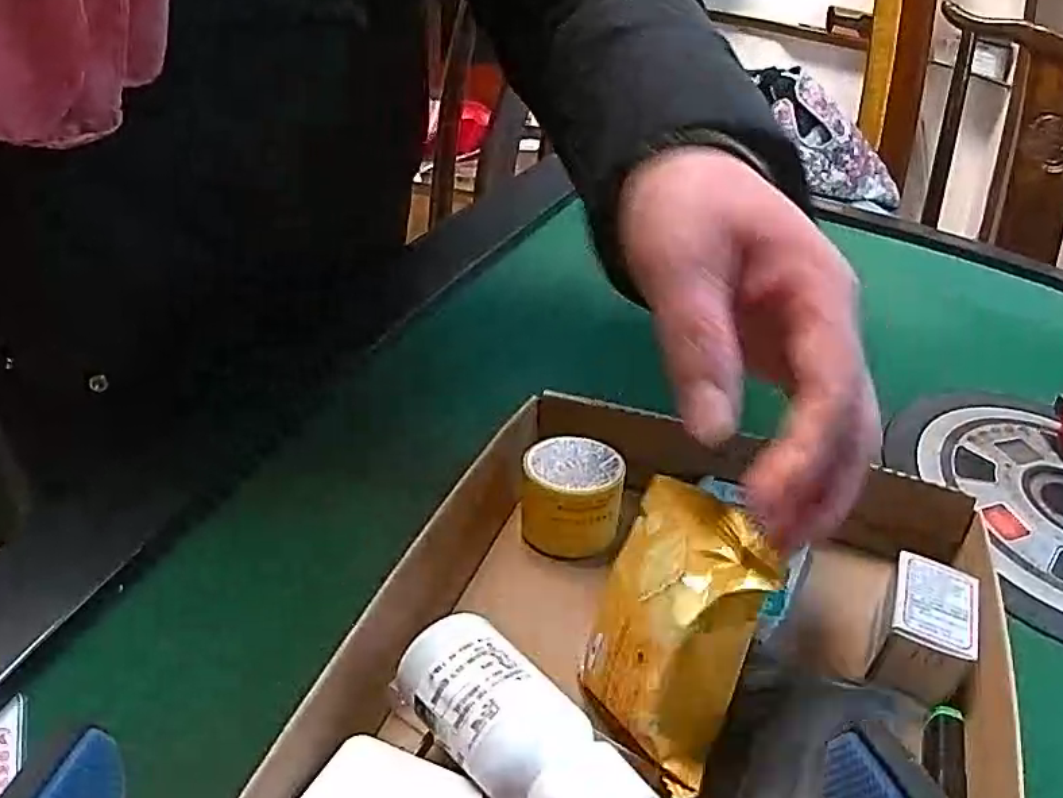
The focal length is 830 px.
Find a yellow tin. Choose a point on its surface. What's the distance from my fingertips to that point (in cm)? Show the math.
Where the fingertips would meet: at (471, 701), depth ≈ 13.1 cm
Yellow tin: at (575, 497), depth ≈ 30.8 cm
Ahead = object depth - fingertip depth = 30.8 - 13.1 = 17.7 cm
Right of the fingertips ≈ 3.8 cm
Down from the fingertips ≈ -3.0 cm
Distance = √(ahead² + right² + down²) = √(17.7² + 3.8² + (-3.0)²) = 18.4 cm
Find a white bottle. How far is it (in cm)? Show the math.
Pixel: (518, 737)
Edges: (479, 787), (568, 697)
Size in pixels = √((568 - 479)² + (787 - 697)²) = 127 px
Real size ≈ 3.4 cm
Depth = focal length · real size / size in pixels = 830 · 3.4 / 127 = 22.2 cm
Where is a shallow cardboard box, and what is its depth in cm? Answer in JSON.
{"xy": [356, 651], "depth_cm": 24.6}
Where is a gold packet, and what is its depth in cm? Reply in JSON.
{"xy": [673, 643], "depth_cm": 21.9}
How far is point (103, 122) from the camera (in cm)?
33.4
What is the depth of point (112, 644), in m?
0.286
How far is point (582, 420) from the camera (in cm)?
35.6
